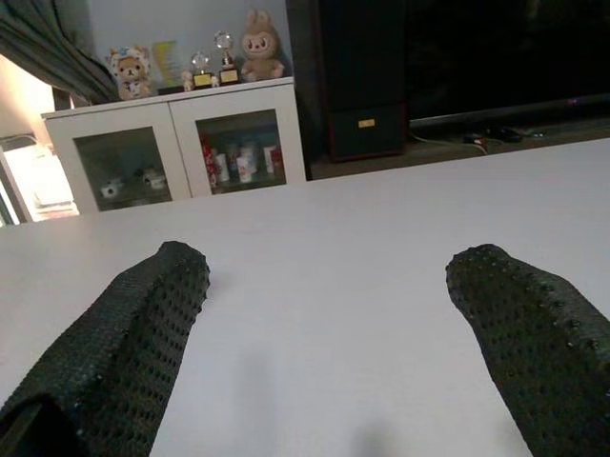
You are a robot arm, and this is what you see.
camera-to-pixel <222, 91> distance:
102.5 cm
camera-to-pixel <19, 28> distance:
121.1 cm
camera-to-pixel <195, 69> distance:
123.8 cm
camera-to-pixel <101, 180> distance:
113.6 cm
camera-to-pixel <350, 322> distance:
29.9 cm
